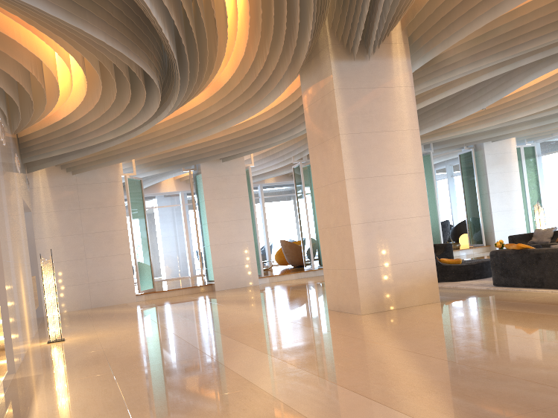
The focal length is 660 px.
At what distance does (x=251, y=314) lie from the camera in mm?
10899

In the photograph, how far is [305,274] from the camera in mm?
19200

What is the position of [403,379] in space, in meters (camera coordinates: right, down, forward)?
(0.93, 1.28, 4.85)

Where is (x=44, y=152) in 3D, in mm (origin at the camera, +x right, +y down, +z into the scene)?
(-4928, -1190, 14209)

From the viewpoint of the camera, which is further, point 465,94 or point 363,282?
point 465,94

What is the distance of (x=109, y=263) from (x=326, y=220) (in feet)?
30.9

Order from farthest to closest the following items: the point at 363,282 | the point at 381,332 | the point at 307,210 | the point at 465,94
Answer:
the point at 307,210, the point at 465,94, the point at 363,282, the point at 381,332

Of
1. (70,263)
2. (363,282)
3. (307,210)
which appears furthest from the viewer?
(307,210)

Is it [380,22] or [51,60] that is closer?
[380,22]

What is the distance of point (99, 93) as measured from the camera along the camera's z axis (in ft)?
36.2

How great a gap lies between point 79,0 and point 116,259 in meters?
11.8

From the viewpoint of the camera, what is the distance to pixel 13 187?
36.5 feet

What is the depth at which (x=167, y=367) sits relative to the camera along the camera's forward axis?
6701 millimetres

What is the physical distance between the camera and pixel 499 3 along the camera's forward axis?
7.85 metres

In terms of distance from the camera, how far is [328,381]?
16.8 ft

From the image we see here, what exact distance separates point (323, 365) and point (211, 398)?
1.16 metres

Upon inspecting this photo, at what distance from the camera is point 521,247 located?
963cm

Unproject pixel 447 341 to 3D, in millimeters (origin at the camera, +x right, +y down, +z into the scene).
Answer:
(1606, 1262, 6195)

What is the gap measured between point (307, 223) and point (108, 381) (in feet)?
43.7

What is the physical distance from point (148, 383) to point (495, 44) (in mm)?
7106

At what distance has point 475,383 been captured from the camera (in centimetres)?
446

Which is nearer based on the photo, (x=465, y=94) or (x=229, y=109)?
(x=229, y=109)

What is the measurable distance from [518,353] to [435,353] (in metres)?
0.73
